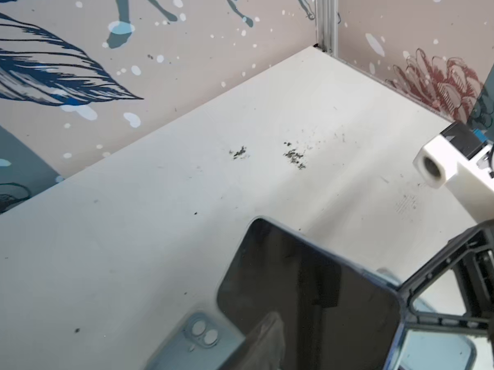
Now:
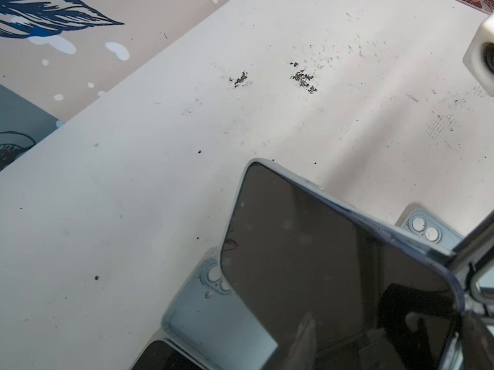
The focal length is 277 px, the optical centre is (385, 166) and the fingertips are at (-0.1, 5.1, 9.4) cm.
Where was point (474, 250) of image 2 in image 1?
[413, 281]
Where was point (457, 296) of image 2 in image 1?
[401, 307]
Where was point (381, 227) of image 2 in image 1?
[357, 266]
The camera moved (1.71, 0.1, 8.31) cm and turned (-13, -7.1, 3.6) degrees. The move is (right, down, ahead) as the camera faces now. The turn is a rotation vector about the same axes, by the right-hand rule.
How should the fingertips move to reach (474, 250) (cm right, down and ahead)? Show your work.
In image 1: (413, 281)
Lens distortion: small, but non-square pixels can throw off triangulation
Depth ≈ 10.6 cm
Right of the camera ≈ 3.4 cm
Down from the camera ≈ 3.0 cm
Offset = (right, down, depth) − fingertips = (3.4, 3.0, 10.6) − (-0.1, 5.1, 9.4) = (3.5, -2.1, 1.2) cm
Between the fingers? no
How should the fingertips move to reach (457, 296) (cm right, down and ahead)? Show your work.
In image 1: (401, 307)
Lens distortion: small, but non-square pixels can throw off triangulation
Depth ≈ 10.0 cm
Right of the camera ≈ 2.6 cm
Down from the camera ≈ 4.4 cm
Offset = (right, down, depth) − fingertips = (2.6, 4.4, 10.0) − (-0.1, 5.1, 9.4) = (2.7, -0.7, 0.6) cm
Between the fingers? maybe
